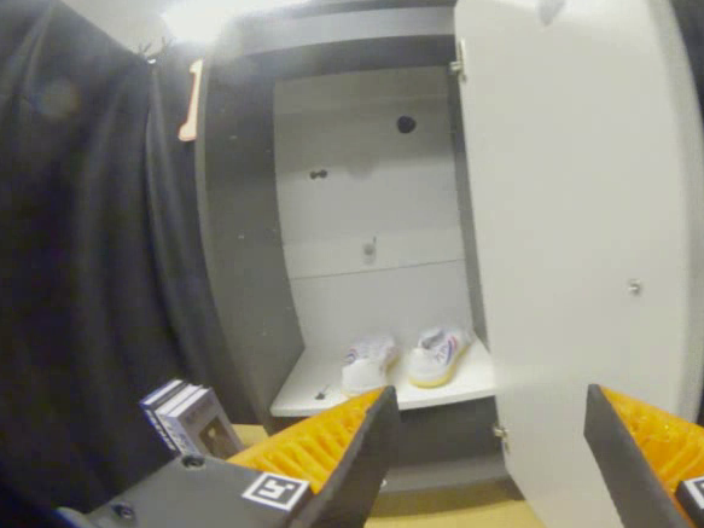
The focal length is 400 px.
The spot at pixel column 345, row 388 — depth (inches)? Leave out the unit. 20.1
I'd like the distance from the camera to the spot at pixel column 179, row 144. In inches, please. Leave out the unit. 41.1
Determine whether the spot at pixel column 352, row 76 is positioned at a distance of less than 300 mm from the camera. no
